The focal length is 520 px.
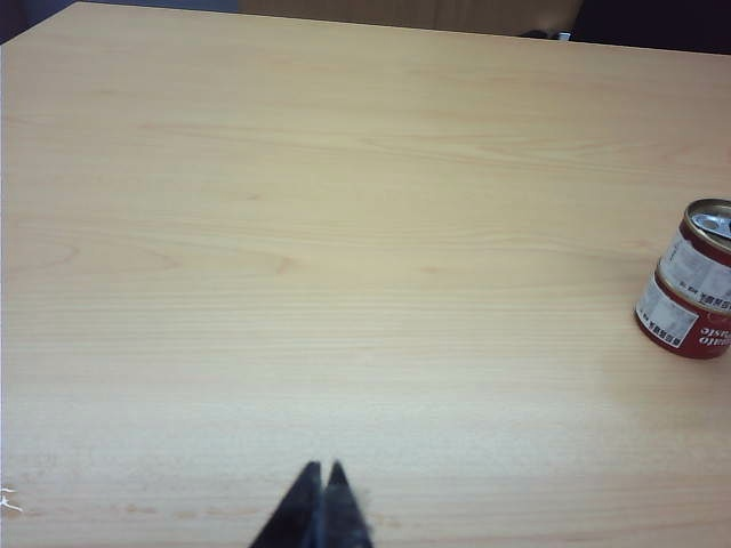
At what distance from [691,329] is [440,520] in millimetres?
177

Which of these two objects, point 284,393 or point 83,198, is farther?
point 83,198

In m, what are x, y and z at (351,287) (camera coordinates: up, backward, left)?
(-0.007, -0.322, 0.015)

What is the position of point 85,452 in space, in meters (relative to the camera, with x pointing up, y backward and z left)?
(-0.075, -0.221, 0.123)

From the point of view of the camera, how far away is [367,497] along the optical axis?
0.709 feet

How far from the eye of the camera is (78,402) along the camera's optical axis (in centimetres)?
24.0

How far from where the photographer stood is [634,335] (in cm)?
30.9

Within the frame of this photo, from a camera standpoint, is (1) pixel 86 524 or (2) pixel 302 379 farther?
(2) pixel 302 379

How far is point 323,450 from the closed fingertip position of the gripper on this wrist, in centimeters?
14.3

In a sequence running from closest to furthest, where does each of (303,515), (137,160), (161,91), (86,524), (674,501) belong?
(303,515), (86,524), (674,501), (137,160), (161,91)

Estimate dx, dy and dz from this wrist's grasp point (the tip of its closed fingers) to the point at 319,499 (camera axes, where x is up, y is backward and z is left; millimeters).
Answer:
(-2, 1, 1)

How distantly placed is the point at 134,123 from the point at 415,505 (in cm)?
42.4

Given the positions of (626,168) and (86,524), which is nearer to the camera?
(86,524)

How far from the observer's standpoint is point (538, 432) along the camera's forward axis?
248mm

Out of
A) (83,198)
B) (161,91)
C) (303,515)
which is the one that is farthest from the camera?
(161,91)

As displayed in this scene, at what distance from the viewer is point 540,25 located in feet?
5.000

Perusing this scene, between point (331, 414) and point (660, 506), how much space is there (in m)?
0.149

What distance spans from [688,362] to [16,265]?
395 millimetres

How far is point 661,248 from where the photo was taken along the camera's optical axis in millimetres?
388

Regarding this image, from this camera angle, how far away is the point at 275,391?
0.255m

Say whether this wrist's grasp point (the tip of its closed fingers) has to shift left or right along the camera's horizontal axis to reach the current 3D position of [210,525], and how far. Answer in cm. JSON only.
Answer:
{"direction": "left", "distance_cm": 5.4}

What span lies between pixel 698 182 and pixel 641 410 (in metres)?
0.315

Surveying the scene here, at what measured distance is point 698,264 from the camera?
0.271m

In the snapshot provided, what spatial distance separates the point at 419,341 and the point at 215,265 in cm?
13.8

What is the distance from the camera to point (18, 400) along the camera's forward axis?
238 millimetres

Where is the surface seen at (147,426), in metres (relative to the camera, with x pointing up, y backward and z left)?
(-0.068, -0.233, 0.102)

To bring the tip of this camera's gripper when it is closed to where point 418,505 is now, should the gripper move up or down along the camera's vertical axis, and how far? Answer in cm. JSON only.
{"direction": "down", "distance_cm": 5.7}
